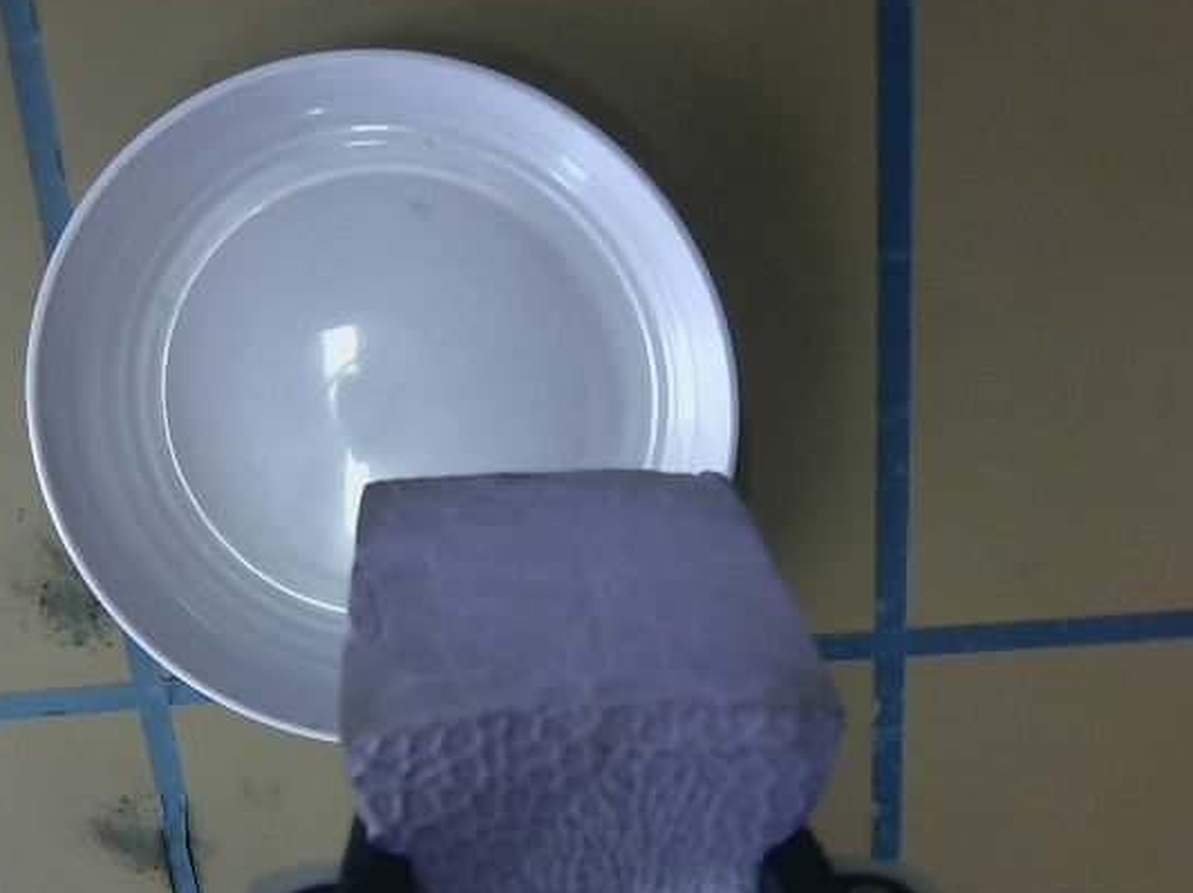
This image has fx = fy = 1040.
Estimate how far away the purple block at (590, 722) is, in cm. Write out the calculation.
Physical span: about 5.7 cm
Opposite edges: (341, 722), (842, 722)
Apparent span = 842 - 341 = 501 px
Depth = focal length * physical span / apparent span = 1040 * 5.7 / 501 = 11.8 cm
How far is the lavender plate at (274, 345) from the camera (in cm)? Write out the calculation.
Physical span: about 19.2 cm
Opposite edges: (66, 549), (638, 168)
Apparent span = sqrt((638 - 66)^2 + (549 - 168)^2) = 687 px
Depth = focal length * physical span / apparent span = 1040 * 19.2 / 687 = 29.1 cm
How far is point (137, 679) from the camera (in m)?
0.341
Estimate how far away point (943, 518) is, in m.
0.317
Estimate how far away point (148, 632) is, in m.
0.308
